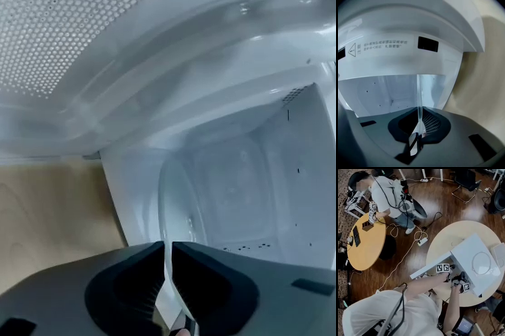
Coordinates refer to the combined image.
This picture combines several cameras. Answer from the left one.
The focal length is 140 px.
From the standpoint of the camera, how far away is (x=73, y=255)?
0.348 ft

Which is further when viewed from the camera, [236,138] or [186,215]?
[236,138]

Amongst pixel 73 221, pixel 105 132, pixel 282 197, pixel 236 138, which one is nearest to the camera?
pixel 105 132

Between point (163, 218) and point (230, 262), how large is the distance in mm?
130

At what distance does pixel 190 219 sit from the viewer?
259mm

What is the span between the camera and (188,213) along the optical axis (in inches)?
10.15

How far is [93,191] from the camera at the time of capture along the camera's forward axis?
0.493 feet

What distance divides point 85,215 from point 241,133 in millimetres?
330

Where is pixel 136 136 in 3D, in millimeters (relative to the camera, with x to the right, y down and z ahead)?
(-26, -26, 110)

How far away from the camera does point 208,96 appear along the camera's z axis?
7.8 cm

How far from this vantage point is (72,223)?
0.384ft

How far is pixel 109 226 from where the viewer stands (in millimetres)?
154

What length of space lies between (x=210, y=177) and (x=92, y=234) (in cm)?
29.2

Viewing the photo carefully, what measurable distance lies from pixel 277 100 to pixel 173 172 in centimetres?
18.7

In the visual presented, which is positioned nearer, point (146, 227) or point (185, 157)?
point (146, 227)

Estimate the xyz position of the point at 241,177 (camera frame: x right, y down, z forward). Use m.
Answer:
(0.180, 0.022, 0.314)

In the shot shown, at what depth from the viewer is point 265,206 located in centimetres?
29.2
